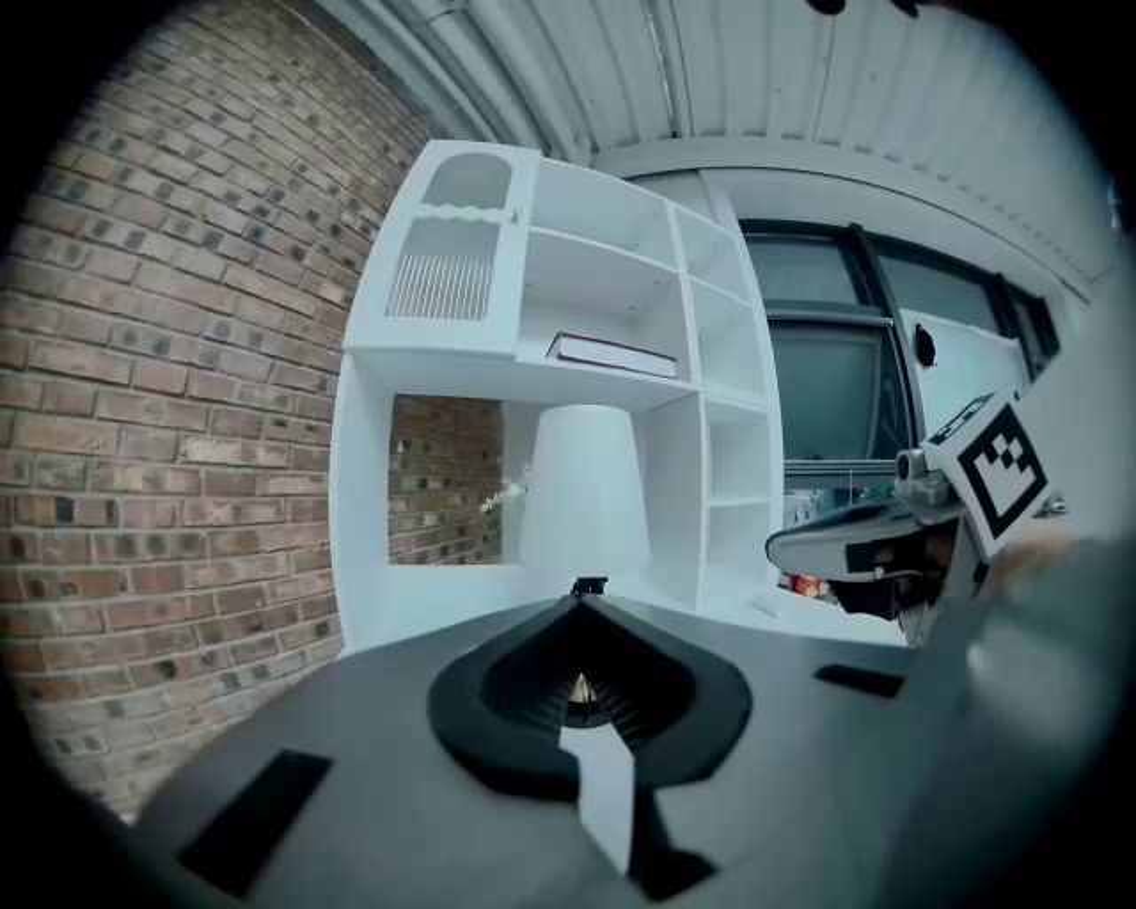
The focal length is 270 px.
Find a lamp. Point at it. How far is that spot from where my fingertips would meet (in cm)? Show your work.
Where the fingertips would meet: at (591, 581), depth ≈ 11.0 cm
Lamp: at (579, 490), depth ≈ 25.1 cm
Ahead = object depth - fingertip depth = 25.1 - 11.0 = 14.1 cm
Right of the fingertips ≈ -0.2 cm
Down from the fingertips ≈ -2.2 cm
Distance = √(ahead² + right² + down²) = √(14.1² + (-0.2)² + (-2.2)²) = 14.3 cm
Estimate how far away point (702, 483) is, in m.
0.543
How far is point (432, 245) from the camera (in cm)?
38.3
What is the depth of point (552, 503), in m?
0.255
